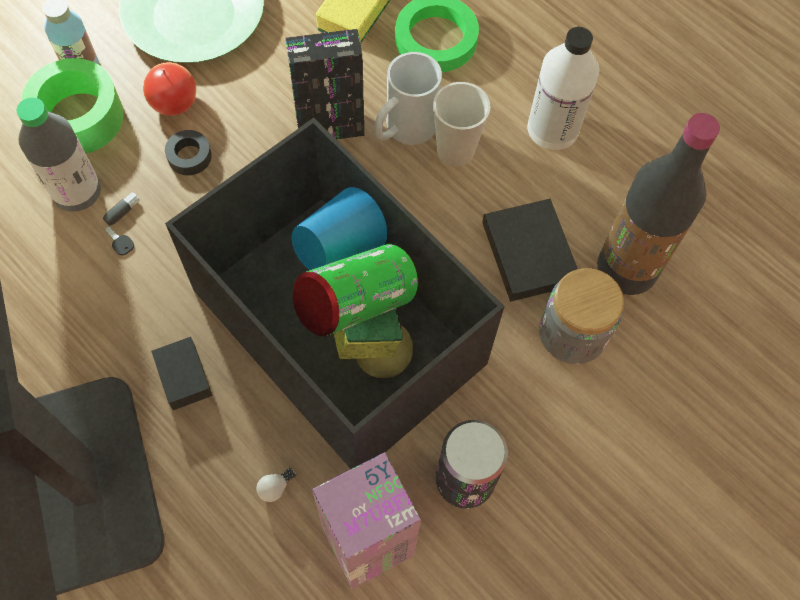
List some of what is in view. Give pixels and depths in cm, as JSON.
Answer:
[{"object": "bottle", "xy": [67, 32], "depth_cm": 120.1}, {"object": "box", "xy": [368, 519], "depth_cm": 85.0}]

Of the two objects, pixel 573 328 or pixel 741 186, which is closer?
pixel 573 328

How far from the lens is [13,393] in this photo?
2.684 ft

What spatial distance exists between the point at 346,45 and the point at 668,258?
439mm

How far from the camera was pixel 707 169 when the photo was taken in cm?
123.6

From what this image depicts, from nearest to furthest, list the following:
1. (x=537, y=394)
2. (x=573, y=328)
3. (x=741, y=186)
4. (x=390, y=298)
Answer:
(x=390, y=298) < (x=573, y=328) < (x=537, y=394) < (x=741, y=186)

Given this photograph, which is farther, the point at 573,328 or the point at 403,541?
the point at 573,328

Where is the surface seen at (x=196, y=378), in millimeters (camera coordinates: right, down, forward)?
(-228, 88, 1079)

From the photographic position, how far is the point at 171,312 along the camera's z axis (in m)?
1.141

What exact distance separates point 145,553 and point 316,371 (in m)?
0.270

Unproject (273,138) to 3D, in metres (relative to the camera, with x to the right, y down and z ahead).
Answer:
(-0.163, -0.209, 1.242)

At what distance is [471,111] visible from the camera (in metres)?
1.196

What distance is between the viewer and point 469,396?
1105mm

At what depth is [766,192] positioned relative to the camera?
1.224 metres

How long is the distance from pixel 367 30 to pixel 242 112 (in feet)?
0.680

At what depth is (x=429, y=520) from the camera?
1.047 meters

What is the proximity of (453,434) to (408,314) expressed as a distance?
0.220 meters

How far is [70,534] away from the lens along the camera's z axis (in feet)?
3.358
